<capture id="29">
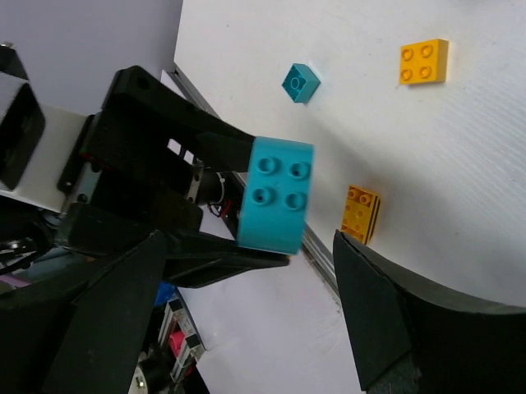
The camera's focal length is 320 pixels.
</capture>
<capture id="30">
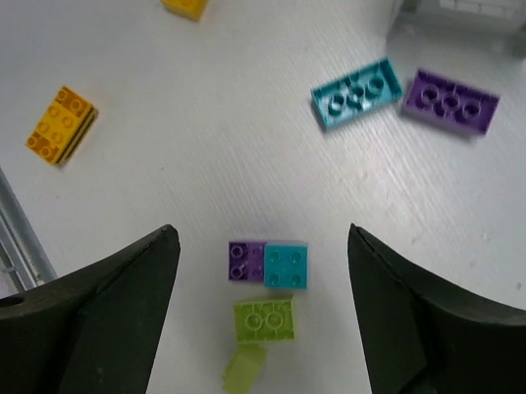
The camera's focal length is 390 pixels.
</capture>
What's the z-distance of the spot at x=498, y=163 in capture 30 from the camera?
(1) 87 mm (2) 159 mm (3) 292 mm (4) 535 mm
(3) 292 mm
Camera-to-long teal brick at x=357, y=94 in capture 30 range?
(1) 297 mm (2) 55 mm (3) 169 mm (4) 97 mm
(1) 297 mm
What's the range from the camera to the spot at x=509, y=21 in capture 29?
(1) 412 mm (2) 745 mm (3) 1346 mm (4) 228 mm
(4) 228 mm
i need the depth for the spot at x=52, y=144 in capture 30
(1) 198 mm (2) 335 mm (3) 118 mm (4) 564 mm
(2) 335 mm
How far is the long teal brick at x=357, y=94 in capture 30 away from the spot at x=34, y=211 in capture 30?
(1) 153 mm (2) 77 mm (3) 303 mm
(3) 303 mm
